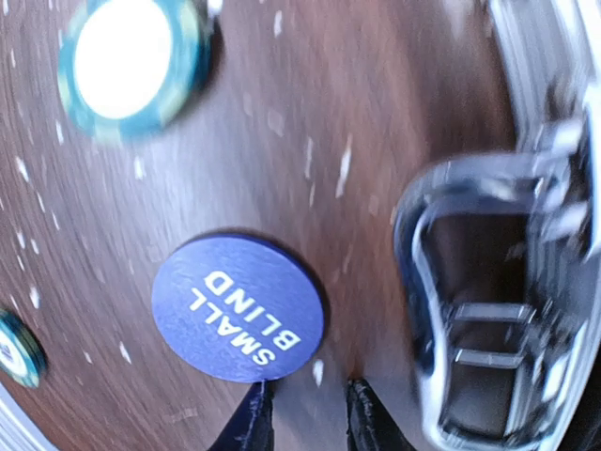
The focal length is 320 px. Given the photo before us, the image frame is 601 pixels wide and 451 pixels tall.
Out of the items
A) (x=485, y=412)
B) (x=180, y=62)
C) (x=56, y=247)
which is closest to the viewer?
(x=180, y=62)

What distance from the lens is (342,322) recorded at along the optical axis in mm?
84

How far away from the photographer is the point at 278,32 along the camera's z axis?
0.203ft

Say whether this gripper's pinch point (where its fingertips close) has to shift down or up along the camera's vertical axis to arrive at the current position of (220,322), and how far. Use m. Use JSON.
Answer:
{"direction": "up", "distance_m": 0.028}

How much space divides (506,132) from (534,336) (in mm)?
53

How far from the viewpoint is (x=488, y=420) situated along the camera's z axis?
10.0 cm

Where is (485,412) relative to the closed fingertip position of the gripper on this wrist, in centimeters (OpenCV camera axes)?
(7.0, 2.2, 0.6)

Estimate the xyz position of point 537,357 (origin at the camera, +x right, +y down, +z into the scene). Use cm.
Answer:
(5.8, 3.4, 6.0)

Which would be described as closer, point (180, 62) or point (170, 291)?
point (180, 62)

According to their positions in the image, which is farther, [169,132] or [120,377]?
[120,377]

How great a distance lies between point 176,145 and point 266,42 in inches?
1.24

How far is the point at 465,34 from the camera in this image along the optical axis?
0.199 feet

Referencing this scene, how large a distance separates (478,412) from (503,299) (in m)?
0.055

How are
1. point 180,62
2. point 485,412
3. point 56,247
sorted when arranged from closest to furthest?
point 180,62 → point 56,247 → point 485,412

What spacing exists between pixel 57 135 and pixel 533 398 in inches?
6.57

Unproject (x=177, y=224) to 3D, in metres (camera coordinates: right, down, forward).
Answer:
(-0.032, 0.000, 0.076)

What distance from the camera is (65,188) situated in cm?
7.3

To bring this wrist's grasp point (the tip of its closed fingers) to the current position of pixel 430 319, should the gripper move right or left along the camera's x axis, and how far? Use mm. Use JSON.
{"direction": "right", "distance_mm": 30}

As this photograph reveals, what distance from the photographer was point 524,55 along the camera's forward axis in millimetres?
51

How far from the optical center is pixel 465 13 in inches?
2.31

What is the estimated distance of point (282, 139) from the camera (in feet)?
0.228

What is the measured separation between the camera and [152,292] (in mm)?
79

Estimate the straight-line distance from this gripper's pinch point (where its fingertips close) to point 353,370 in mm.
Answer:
16

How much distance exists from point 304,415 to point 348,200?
3.01 inches

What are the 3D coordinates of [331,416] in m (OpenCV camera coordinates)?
(0.009, 0.068, 0.097)

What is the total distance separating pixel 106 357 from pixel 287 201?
0.087 m
